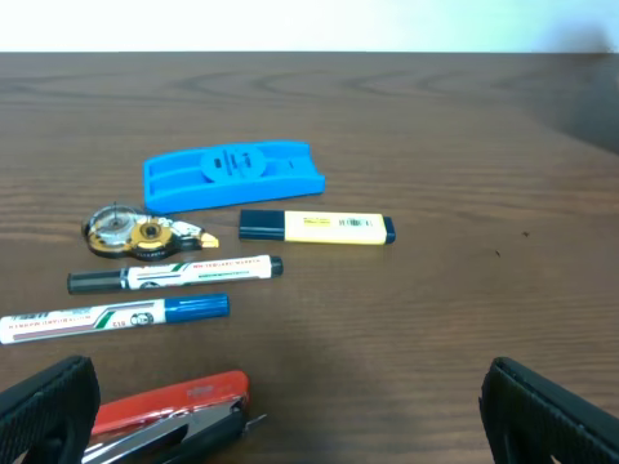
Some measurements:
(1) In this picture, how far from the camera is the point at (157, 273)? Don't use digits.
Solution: Two hundred sixty-eight millimetres
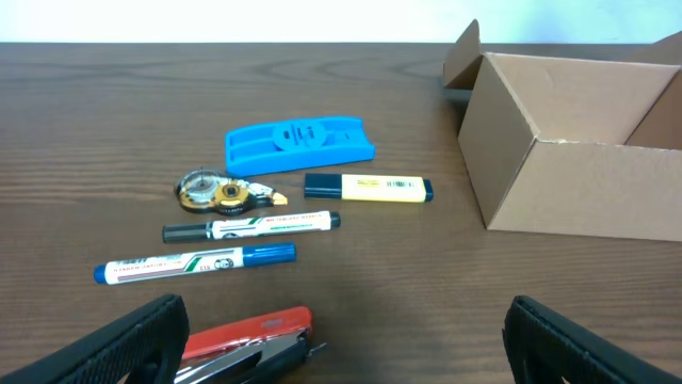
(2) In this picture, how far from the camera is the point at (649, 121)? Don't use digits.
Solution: Three hundred forty-nine millimetres
